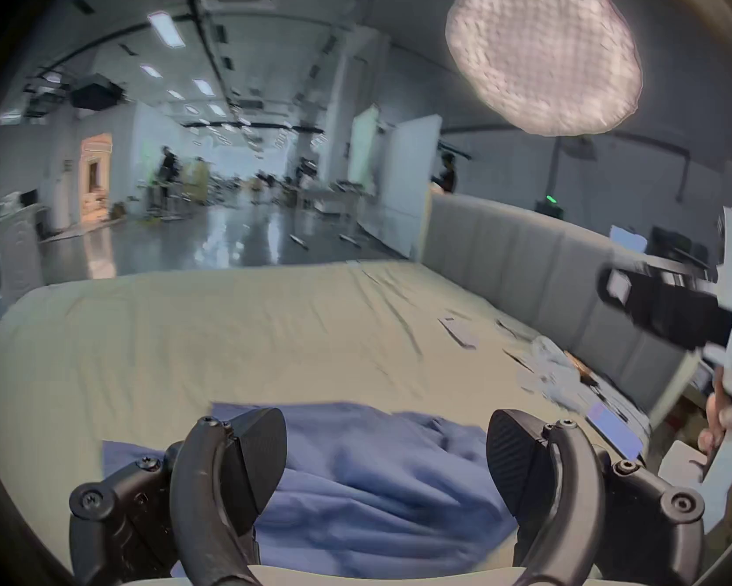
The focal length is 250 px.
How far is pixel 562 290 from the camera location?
0.57 m

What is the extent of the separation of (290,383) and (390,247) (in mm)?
3189

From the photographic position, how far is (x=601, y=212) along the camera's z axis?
3501 millimetres

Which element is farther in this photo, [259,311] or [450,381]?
[259,311]

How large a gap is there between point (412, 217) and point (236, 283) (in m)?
2.48

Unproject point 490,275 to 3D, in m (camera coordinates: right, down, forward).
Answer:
(0.440, -0.066, 0.812)

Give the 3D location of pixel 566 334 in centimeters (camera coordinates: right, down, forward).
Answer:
(58.3, 12.1, 56.4)

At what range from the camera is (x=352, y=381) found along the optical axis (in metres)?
0.43

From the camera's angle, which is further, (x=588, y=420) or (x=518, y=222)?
(x=518, y=222)

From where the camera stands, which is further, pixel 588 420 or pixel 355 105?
pixel 355 105

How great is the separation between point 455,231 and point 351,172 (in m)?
3.72

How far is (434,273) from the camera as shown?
1086mm

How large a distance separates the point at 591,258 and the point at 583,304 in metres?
0.13

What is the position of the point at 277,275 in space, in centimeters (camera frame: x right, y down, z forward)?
(-30.8, -5.9, 83.0)

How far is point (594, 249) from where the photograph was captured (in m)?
0.47

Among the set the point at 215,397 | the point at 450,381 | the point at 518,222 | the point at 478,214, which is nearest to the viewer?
the point at 215,397

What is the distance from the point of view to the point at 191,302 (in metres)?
0.58

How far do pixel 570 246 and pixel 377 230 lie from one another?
11.127 ft

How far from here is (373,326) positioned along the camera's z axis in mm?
613

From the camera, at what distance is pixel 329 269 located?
3.165 feet

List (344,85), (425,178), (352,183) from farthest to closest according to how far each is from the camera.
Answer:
(344,85), (352,183), (425,178)

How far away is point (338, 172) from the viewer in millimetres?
5324

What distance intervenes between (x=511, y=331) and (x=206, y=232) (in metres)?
4.15
